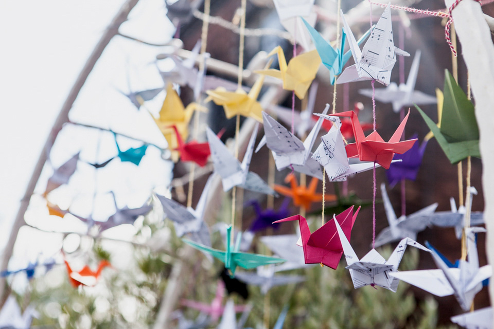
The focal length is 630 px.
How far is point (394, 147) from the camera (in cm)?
61.6
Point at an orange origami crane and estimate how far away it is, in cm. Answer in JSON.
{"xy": [376, 142], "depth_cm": 61.0}
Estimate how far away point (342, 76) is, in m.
0.633
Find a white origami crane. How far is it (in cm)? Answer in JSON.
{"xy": [452, 276], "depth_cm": 66.2}
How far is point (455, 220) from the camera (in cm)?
79.5
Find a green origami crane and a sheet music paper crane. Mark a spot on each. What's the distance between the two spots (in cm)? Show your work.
Green origami crane: pixel (235, 255), depth ~ 75.8 cm
Sheet music paper crane: pixel (375, 264), depth ~ 60.1 cm
Offset across the image ~ 13.6 cm
Depth offset = 75.8 - 60.1 = 15.7 cm
Straight-line distance = sqrt(offset across the image**2 + depth offset**2) = sqrt(13.6**2 + 15.7**2) = 20.8 cm
